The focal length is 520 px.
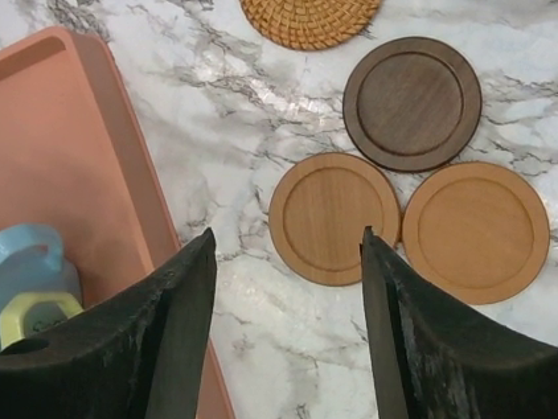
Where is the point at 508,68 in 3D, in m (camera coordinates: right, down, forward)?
(0.147, -0.091, 0.320)

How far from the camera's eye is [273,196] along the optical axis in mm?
364

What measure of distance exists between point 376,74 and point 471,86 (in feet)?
0.203

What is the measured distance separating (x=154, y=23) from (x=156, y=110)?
0.222 feet

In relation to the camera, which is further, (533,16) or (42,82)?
(42,82)

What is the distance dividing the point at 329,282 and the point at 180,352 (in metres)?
0.246

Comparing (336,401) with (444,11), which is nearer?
(444,11)

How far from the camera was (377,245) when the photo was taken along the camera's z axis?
0.443ft

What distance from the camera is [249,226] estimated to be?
14.73 inches

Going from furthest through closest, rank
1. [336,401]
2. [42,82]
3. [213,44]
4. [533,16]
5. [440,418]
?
1. [42,82]
2. [213,44]
3. [336,401]
4. [533,16]
5. [440,418]

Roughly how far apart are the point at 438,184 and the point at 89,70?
0.844 feet

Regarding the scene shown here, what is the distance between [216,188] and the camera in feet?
1.252

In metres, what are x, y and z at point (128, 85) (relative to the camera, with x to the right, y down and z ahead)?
(-0.115, -0.096, 0.402)

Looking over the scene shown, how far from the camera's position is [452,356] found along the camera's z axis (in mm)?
66

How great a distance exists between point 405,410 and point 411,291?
0.94 inches

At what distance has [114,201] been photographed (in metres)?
0.388

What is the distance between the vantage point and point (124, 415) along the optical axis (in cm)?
8.0

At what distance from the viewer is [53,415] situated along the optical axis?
0.193 ft

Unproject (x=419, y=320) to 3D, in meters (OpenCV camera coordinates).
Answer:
(0.023, 0.018, 0.086)

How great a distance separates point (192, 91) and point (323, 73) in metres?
0.100

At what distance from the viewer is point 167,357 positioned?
0.331 ft

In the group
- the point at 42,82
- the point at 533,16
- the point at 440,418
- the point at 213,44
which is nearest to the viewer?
the point at 440,418

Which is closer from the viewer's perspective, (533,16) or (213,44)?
(533,16)
